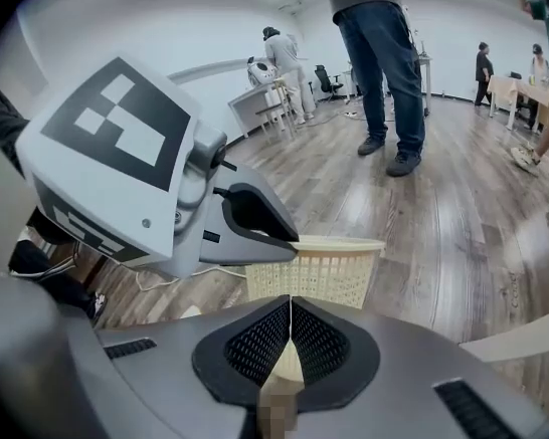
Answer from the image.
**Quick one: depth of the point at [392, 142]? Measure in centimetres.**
87.8 centimetres.

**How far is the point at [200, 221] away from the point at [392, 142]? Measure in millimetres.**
1361 millimetres.

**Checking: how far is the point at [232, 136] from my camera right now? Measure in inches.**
99.6 inches.

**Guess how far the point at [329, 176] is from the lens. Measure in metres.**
0.830 metres.

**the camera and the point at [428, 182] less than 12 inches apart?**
No.

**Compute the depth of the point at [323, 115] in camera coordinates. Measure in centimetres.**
219.2 centimetres.

